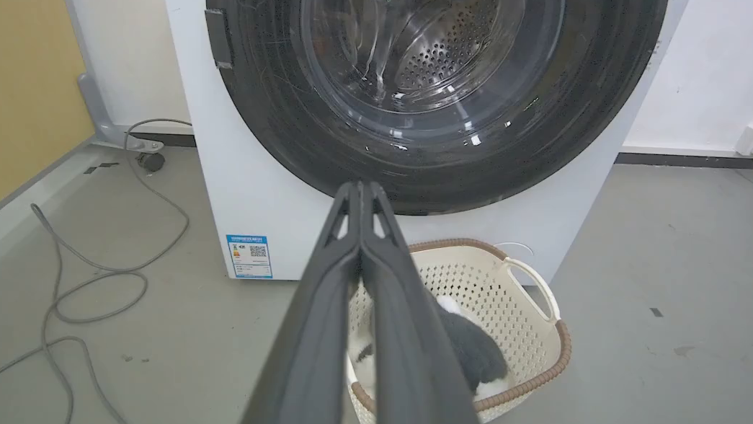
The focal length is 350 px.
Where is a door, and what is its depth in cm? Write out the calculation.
Position in the image: (269, 101)
Edge pixels: (219, 68), (643, 68)
Span in pixels = 643 - 219 = 424 px
True span ~ 49.3 cm
Depth = focal length * true span / span in pixels = 350 * 49.3 / 424 = 40.7 cm
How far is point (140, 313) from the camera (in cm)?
63.2
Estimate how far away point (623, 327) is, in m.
0.648
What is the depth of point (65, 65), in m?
0.877
